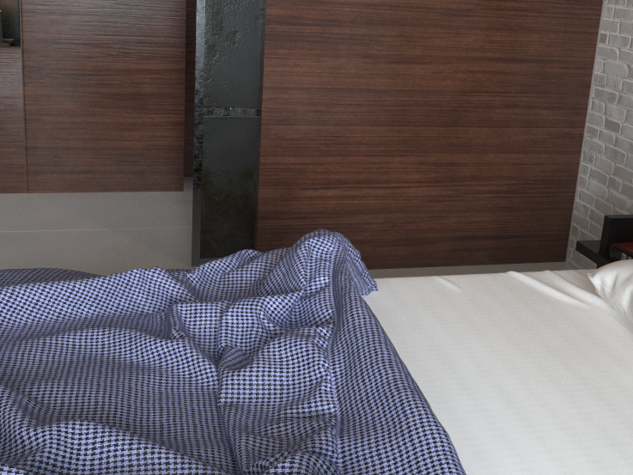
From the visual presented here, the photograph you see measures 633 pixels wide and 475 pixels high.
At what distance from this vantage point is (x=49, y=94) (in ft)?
13.3

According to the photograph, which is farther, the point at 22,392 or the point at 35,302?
the point at 35,302

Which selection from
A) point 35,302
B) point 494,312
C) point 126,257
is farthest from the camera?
point 126,257

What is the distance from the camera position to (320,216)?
3317 mm

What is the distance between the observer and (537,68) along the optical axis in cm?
330

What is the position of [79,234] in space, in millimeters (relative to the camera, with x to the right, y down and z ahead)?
(-1135, -20, 3679)

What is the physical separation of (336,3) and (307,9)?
0.39 feet

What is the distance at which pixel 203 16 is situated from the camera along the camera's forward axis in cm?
300

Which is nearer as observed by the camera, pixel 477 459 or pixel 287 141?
pixel 477 459

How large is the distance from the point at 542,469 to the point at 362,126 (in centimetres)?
198

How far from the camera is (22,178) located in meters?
4.18

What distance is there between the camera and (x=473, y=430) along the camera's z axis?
1569 mm

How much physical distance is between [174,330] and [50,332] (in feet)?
0.90

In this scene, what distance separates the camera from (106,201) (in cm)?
416

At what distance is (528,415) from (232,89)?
1963 mm

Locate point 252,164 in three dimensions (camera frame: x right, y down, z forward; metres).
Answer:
(-0.27, -0.32, 3.26)

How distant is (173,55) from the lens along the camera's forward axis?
4.12 metres

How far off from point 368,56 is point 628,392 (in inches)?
71.8

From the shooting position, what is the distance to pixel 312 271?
70.8 inches

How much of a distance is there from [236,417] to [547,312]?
3.43 ft

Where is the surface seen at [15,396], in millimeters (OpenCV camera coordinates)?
(-514, 269, 1349)

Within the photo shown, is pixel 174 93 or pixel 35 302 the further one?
pixel 174 93

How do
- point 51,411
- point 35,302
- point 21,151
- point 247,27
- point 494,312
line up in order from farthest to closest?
1. point 21,151
2. point 247,27
3. point 494,312
4. point 35,302
5. point 51,411
